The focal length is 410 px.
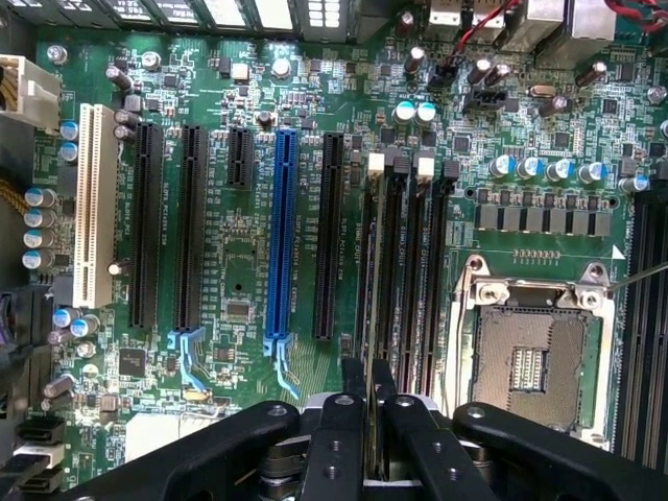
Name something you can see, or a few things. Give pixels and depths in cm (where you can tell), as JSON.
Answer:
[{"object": "CPU socket", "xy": [526, 360], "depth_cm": 18.8}, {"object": "ram", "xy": [370, 437]}]

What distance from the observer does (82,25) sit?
7.11 inches

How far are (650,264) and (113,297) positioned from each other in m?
0.25

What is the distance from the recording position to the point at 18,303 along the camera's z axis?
16.7 centimetres

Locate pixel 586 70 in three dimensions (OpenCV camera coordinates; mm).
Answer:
(111, -81, 178)

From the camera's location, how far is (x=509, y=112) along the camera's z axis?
0.18 m

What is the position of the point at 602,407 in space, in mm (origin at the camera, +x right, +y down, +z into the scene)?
(126, 71, 190)

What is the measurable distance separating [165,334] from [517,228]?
0.17 metres

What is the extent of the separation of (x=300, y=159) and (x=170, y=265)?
7.6 cm

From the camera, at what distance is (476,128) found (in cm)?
18.5

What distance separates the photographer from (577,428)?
18.9 centimetres

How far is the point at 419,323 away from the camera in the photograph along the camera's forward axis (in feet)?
0.61

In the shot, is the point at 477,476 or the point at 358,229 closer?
the point at 477,476

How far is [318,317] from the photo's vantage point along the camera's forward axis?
0.18 m

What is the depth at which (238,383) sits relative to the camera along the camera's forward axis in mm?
190

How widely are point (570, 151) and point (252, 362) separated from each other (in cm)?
17.5

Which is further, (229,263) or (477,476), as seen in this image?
(229,263)

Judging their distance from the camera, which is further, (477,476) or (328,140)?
(328,140)
